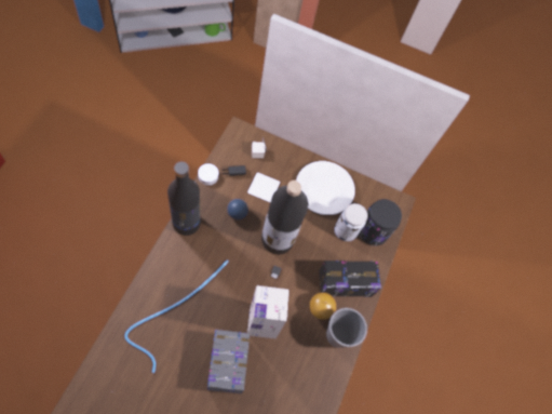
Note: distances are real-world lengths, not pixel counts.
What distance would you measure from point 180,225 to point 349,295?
1.528 ft

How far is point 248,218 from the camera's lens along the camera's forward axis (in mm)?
1424

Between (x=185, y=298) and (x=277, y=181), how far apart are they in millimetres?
416

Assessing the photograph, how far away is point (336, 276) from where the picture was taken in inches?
51.14

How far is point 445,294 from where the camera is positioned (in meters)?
2.416

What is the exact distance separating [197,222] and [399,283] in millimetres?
1351

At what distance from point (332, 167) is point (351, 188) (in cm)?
8.5

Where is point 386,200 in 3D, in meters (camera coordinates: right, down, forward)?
(0.284, -0.017, 1.354)

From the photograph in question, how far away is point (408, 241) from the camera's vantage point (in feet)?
8.225

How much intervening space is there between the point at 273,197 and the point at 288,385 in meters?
0.450

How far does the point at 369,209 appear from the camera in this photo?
135.6 centimetres

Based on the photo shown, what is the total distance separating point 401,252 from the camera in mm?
2479

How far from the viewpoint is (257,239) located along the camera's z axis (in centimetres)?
140.2

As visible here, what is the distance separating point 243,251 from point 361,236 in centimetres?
32.0

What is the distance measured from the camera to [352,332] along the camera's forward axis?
1.306 meters

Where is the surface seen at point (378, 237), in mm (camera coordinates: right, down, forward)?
(267, 78, 1371)

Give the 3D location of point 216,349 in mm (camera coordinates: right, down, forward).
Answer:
(-135, 325, 1203)

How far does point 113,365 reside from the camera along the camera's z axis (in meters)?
1.228
